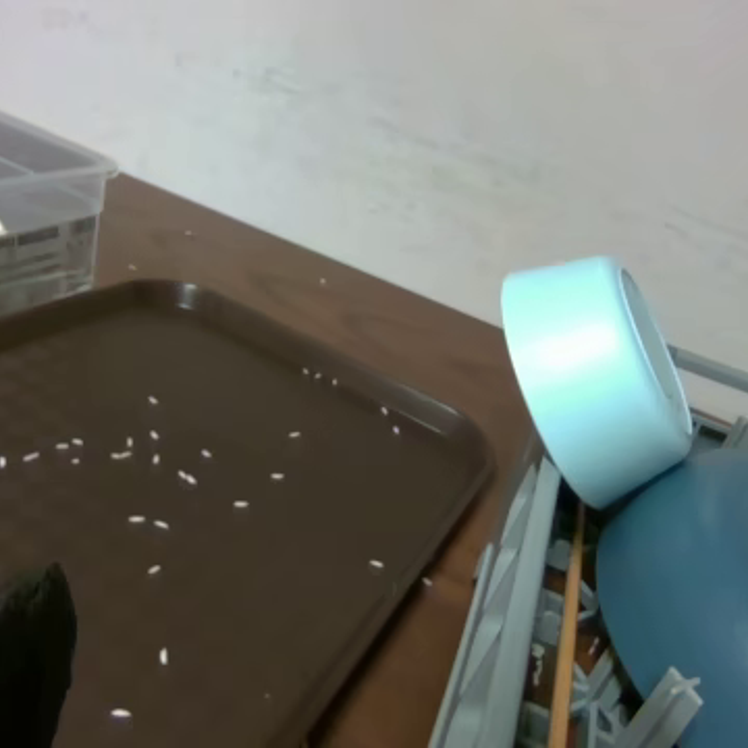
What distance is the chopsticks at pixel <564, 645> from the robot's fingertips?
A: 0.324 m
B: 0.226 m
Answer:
B: 0.226 m
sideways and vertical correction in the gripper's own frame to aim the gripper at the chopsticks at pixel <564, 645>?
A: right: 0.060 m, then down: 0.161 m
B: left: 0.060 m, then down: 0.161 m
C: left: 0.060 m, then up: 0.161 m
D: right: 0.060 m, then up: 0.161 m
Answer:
A: right: 0.060 m, then down: 0.161 m
